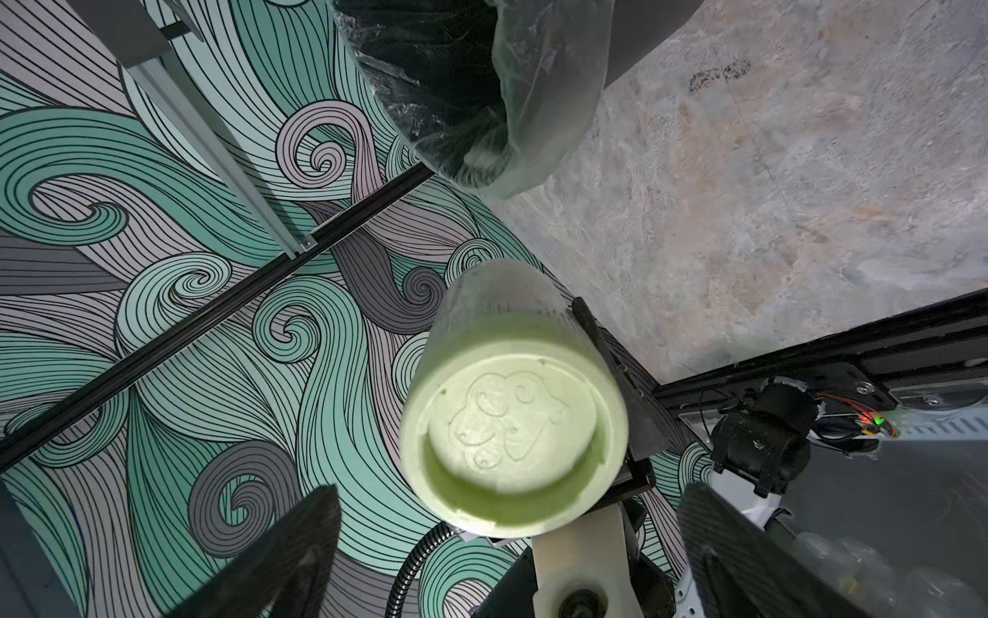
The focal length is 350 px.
Along the approach direction, how far must the gripper still advance to reach the pale yellow-green lid at (516, 417)? A rough figure will do.
Answer: 3 cm
